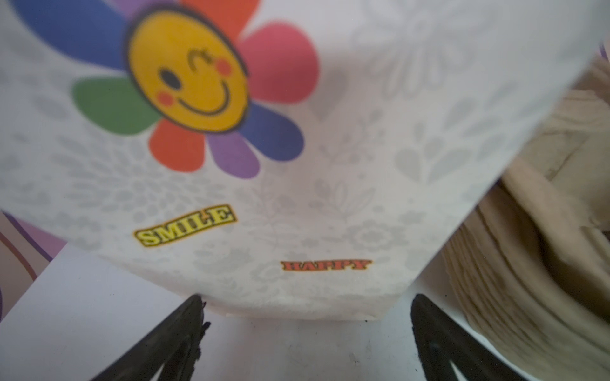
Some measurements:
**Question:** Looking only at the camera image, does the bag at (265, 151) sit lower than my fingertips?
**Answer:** No.

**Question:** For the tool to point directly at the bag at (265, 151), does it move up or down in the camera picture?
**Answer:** I'd say up.

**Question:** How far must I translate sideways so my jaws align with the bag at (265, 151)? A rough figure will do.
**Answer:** Probably 9 mm to the left.

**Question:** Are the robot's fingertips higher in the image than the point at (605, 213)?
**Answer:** No.

